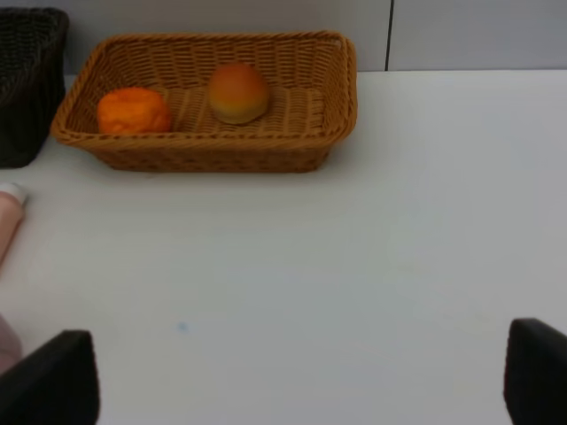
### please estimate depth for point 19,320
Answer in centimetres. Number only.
44.4

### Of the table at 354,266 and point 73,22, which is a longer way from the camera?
point 73,22

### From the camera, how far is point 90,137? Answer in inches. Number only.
19.5

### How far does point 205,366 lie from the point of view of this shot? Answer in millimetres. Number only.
405

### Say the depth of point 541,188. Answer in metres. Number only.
0.506

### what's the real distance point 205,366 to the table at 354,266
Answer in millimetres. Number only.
149

